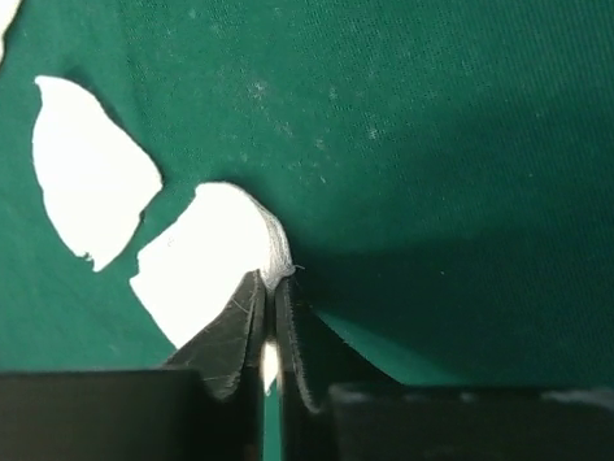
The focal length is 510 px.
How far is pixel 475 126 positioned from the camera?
0.315 ft

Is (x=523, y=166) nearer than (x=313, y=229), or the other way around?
(x=523, y=166)

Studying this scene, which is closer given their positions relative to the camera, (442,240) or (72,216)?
(442,240)

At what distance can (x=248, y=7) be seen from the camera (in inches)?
4.31

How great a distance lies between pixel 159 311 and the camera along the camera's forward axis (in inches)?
7.19

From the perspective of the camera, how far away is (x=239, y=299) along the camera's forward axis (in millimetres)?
119

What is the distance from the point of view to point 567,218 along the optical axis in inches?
3.76

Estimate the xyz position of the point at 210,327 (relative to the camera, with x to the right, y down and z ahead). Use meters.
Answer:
(-0.019, 0.019, 0.099)

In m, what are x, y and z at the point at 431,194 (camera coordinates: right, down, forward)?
(0.026, -0.008, 0.108)

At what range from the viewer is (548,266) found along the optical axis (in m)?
0.102

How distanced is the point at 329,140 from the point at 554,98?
0.152 feet

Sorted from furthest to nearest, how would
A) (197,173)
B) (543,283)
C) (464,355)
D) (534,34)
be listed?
(197,173) > (464,355) > (543,283) > (534,34)

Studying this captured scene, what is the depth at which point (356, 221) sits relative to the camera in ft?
0.402

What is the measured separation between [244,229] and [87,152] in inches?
2.62

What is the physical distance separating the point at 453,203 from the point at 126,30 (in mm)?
95

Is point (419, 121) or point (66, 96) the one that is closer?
point (419, 121)

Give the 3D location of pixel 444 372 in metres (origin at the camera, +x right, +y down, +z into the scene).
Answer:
(0.035, 0.036, 0.131)

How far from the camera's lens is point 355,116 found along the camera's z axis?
0.109 metres

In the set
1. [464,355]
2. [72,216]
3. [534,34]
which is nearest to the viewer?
[534,34]

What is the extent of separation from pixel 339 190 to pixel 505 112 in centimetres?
4.2

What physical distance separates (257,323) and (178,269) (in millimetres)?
69

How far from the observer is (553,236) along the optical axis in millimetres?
99

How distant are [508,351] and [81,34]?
142 mm
